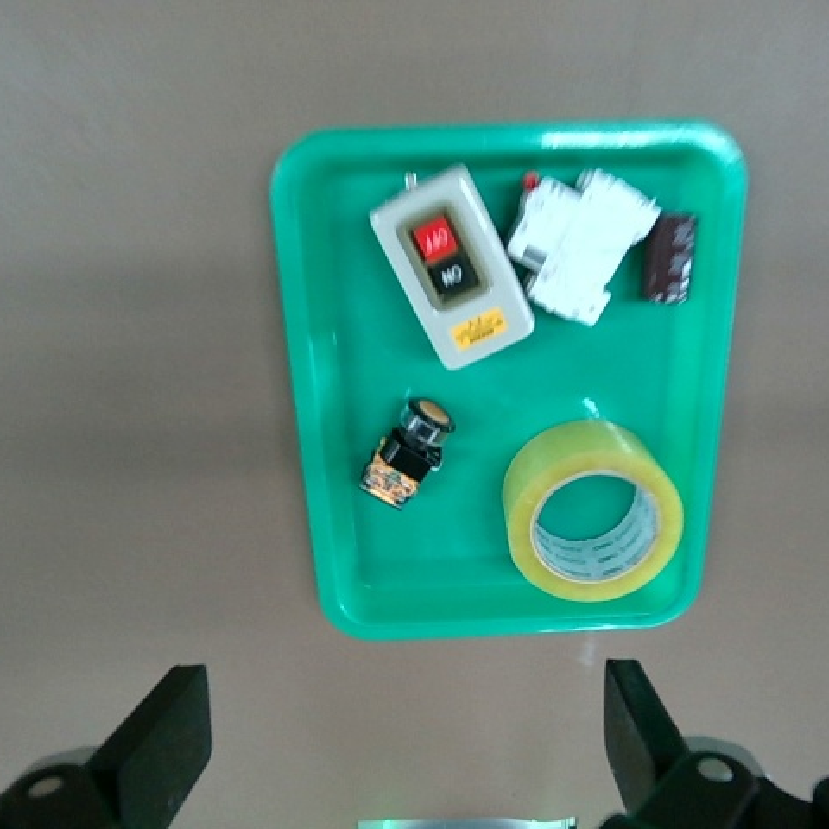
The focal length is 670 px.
end effector advance needed to reach the green tray seen at (422, 570) = 31 centimetres
camera depth of the tape seen at (610, 565) = 45 centimetres
the tape seen at (610, 565) left or right of hand = Right
